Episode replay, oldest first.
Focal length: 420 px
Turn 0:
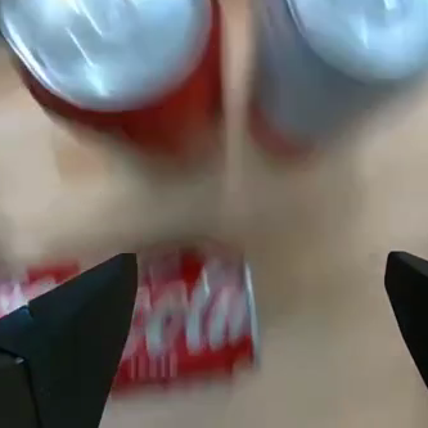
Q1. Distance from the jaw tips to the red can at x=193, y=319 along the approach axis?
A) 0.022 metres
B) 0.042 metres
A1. B

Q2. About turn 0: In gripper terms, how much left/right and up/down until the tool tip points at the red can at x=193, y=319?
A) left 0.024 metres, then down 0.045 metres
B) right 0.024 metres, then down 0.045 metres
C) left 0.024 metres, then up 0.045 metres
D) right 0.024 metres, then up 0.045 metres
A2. A

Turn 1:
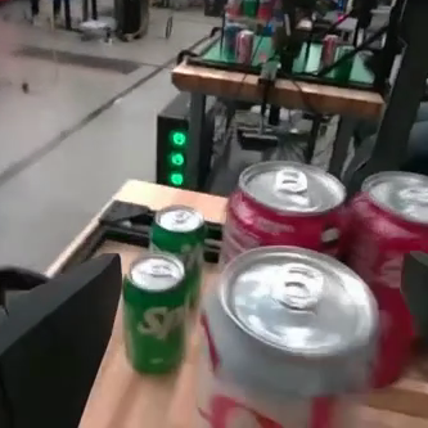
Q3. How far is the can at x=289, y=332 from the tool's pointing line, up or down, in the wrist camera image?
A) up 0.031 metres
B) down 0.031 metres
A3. B

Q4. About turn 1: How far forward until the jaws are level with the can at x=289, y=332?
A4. 0.015 metres

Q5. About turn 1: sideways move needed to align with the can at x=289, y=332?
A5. right 0.010 metres

